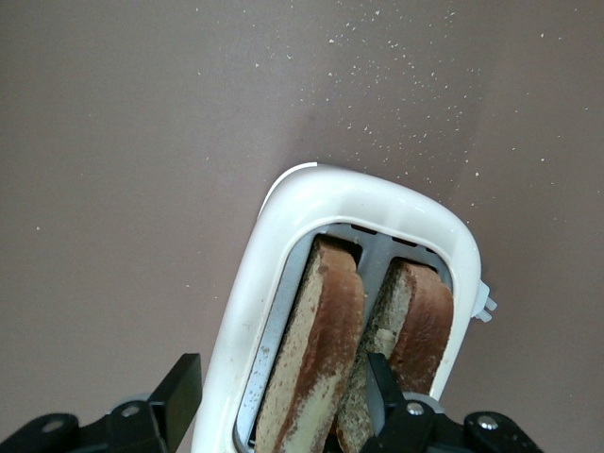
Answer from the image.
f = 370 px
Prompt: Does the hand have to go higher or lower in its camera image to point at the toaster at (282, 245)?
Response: up

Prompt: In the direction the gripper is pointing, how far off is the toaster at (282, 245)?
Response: roughly 1.8 cm

